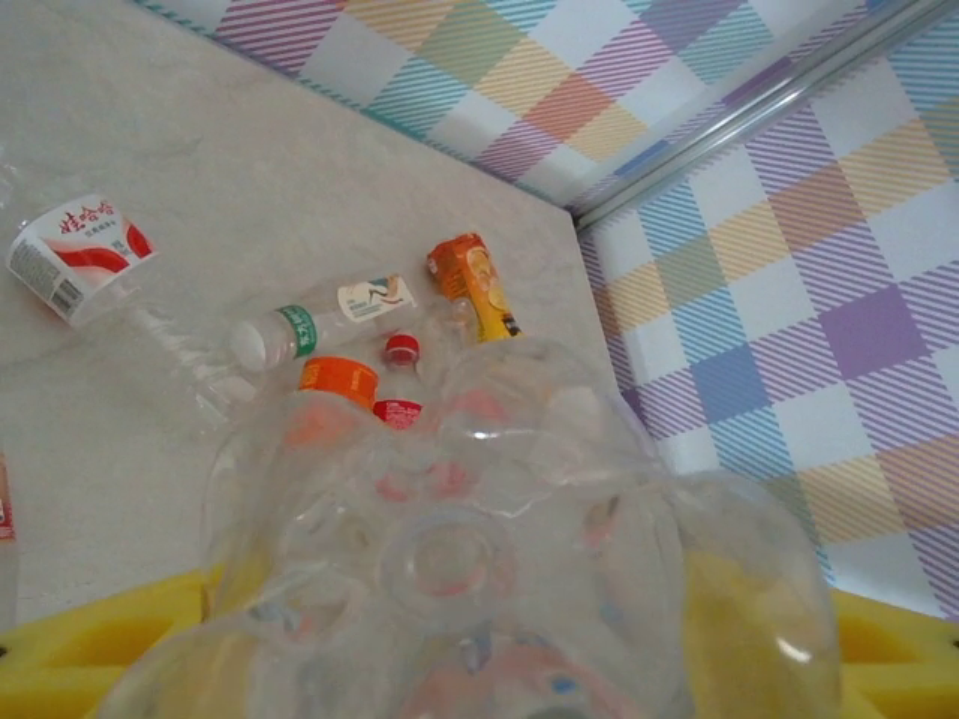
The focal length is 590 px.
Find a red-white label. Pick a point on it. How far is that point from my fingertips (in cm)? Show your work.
Where the fingertips would meet: pixel (475, 584), depth ≈ 9.3 cm
Red-white label: pixel (81, 246), depth ≈ 33.0 cm
Forward = object depth - fingertip depth = 33.0 - 9.3 = 23.7 cm
Right of the fingertips ≈ -22.1 cm
Down from the fingertips ≈ -10.0 cm
Total distance = √(forward² + right² + down²) = √(23.7² + (-22.1)² + (-10.0)²) = 33.9 cm
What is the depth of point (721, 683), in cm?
7.1
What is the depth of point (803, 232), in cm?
74.7
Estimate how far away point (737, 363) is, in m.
0.787
